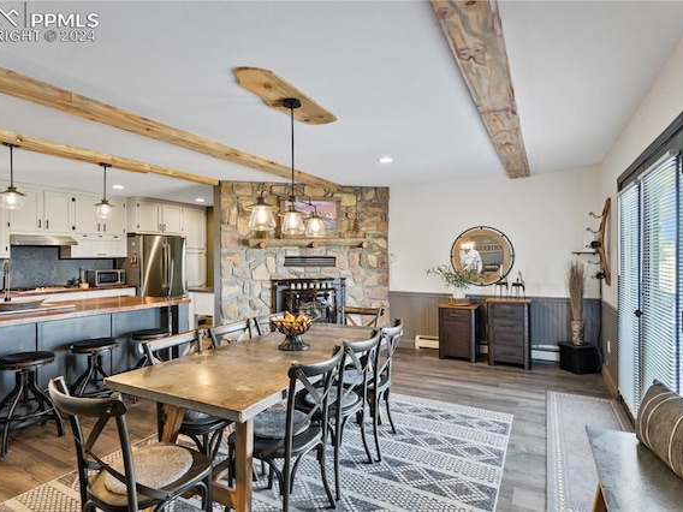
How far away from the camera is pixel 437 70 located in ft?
7.41

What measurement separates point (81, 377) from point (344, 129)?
3.15 metres

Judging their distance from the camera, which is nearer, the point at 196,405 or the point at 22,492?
the point at 196,405

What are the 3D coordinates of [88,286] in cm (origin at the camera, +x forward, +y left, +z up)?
(608, 386, -47)

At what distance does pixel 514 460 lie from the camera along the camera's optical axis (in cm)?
266

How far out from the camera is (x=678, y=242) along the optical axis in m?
2.19

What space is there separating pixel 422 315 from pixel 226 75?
176 inches

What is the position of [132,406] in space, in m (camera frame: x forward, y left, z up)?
(3.63, 1.90, -1.37)

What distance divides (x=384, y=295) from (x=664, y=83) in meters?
4.10

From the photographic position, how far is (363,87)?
2.46 meters

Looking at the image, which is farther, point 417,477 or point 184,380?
point 417,477

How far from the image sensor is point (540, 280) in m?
5.26

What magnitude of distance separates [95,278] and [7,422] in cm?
386

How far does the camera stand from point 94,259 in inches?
254

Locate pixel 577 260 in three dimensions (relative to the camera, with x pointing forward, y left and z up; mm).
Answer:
(5064, -2921, -52)

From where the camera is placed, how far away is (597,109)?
3008 millimetres

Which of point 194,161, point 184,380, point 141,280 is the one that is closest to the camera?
point 184,380

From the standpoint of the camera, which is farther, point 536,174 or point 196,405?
point 536,174

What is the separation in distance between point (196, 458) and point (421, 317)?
4.49 m

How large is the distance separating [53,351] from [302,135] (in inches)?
114

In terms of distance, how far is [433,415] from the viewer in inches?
134

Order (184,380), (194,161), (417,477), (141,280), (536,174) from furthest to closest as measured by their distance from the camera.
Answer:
(141,280), (536,174), (194,161), (417,477), (184,380)

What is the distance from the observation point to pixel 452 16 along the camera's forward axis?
5.56 feet
